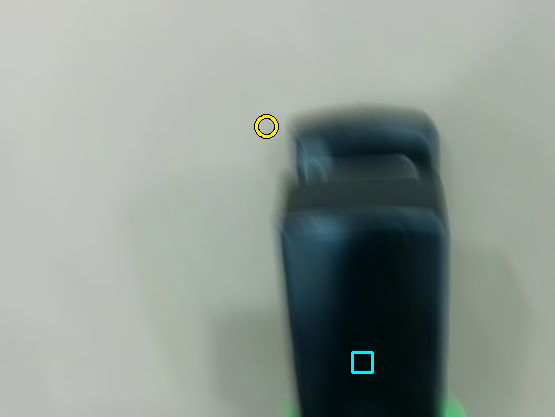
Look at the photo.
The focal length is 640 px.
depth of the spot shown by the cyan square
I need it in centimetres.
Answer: 10.3cm
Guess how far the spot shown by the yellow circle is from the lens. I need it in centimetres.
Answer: 15.1cm
